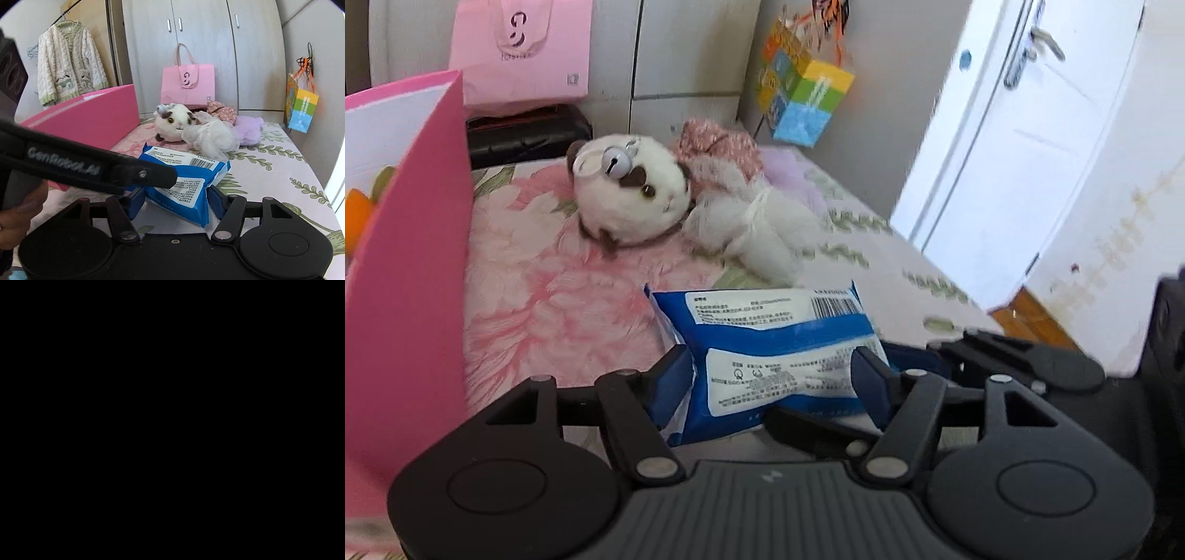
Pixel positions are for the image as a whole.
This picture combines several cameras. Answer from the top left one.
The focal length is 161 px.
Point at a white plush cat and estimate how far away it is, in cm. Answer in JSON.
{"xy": [174, 125], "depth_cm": 26.6}
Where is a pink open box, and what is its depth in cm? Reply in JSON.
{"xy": [86, 121], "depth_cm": 23.7}
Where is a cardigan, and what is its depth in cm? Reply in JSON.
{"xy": [69, 65], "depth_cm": 79.7}
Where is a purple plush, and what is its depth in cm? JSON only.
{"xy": [250, 129], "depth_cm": 24.6}
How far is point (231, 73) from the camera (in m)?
0.869
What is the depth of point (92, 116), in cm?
25.0
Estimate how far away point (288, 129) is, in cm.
83.8
